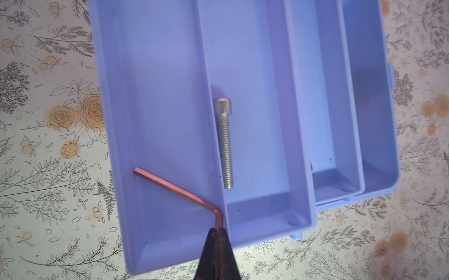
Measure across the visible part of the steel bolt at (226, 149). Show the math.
Actual size ≈ 6.0 cm
Edge pixels: (221, 98), (231, 188)
Size in pixels = √((231 − 221)² + (188 − 98)²) = 91 px
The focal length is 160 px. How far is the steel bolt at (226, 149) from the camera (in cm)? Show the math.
Depth = focal length × actual size / size in pixels = 160 × 6.0 / 91 = 10.5 cm
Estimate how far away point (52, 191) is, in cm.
19.5
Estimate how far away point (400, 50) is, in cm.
29.2
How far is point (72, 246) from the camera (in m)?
0.20
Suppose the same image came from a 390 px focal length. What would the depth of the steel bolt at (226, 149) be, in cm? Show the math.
Depth = focal length × actual size / size in pixels = 390 × 6.0 / 91 = 25.7 cm
